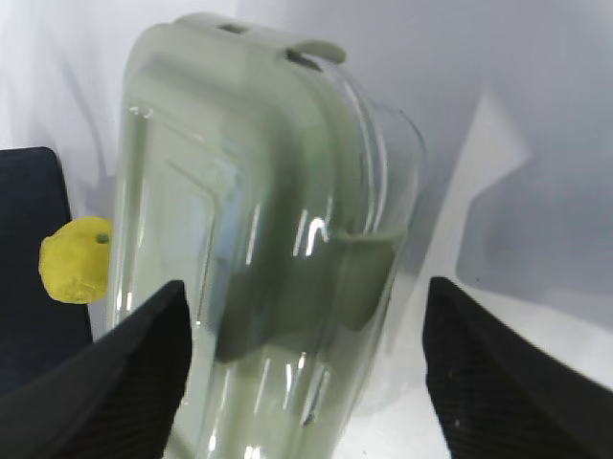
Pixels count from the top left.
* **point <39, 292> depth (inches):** 13.1
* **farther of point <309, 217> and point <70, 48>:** point <70, 48>
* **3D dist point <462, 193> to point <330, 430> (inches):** 2.9
